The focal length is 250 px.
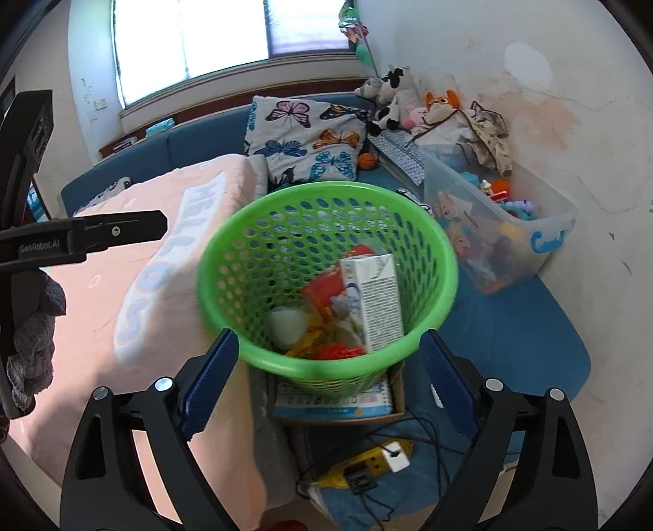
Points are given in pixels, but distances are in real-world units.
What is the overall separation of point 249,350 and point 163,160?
1395 mm

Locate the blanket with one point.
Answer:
(102, 326)

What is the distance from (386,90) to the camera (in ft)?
3.214

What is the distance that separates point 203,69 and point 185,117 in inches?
24.64

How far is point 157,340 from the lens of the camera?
0.190 meters

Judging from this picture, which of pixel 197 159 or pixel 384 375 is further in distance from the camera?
pixel 197 159

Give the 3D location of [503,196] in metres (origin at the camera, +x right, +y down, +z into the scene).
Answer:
(0.510, -0.196, 0.588)

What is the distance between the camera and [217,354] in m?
0.087

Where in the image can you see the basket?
(229, 310)

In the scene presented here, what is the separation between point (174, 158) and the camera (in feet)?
3.582

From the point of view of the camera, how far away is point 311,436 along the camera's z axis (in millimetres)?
378

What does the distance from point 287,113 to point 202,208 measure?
35.38 inches

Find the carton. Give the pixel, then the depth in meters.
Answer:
(376, 302), 0.248 meters

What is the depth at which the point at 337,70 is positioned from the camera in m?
1.511

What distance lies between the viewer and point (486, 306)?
518 millimetres

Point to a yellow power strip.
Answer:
(371, 464)

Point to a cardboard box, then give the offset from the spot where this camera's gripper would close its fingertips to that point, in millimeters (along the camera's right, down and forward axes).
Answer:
(398, 387), offset (106, 156, 216)

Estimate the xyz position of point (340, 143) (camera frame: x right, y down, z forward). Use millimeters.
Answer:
(55, -556, 1080)

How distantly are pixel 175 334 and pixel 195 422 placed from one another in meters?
0.168

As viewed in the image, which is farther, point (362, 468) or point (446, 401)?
point (362, 468)

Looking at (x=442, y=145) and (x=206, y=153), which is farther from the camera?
(x=206, y=153)

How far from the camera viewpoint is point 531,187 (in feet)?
1.758
